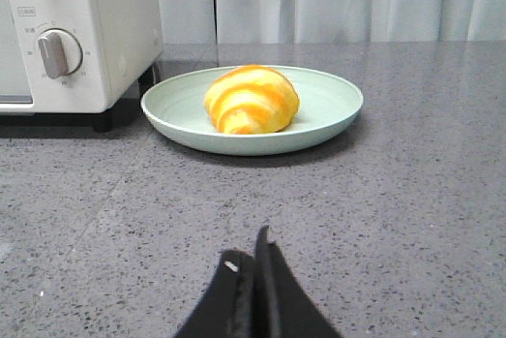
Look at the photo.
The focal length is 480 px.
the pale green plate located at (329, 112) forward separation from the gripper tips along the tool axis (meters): 0.327
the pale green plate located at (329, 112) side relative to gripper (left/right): right
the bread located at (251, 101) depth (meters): 0.384
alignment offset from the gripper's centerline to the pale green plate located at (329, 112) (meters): 0.074 right; 0.047 down
